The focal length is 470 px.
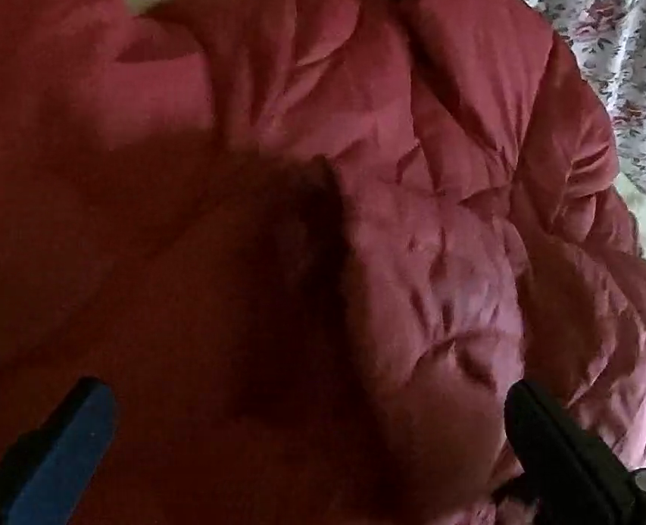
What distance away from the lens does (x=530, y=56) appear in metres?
0.253

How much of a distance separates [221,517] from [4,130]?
14.0 cm

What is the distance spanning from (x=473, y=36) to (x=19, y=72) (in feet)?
0.718

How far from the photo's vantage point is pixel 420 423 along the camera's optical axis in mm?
153

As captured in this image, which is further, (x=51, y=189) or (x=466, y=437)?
(x=466, y=437)

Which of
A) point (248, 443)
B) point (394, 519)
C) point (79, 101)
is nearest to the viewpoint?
point (79, 101)

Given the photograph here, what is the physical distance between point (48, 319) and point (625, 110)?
51.5 cm

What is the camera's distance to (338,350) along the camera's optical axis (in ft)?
0.542

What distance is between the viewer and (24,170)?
4.60 inches

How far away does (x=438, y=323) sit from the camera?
0.163 m

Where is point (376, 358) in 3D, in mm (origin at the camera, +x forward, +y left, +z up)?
(148, -17, -31)

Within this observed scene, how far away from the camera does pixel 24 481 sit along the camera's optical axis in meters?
0.065

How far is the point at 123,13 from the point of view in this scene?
5.28 inches

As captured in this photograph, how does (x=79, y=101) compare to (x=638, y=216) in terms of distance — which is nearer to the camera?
(x=79, y=101)

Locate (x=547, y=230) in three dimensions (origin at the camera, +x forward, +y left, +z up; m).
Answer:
(0.271, -0.142, 0.019)

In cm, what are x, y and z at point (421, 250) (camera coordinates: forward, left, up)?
(16.4, -3.5, 0.4)

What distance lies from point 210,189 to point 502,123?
0.181 metres

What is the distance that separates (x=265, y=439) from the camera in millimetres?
148

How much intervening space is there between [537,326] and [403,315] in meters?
0.118

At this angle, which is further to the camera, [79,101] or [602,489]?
[79,101]

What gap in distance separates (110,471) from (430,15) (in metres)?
0.243

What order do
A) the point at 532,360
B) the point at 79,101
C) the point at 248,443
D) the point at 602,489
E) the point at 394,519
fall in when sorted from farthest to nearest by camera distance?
the point at 532,360
the point at 394,519
the point at 248,443
the point at 79,101
the point at 602,489

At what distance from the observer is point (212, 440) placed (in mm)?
140
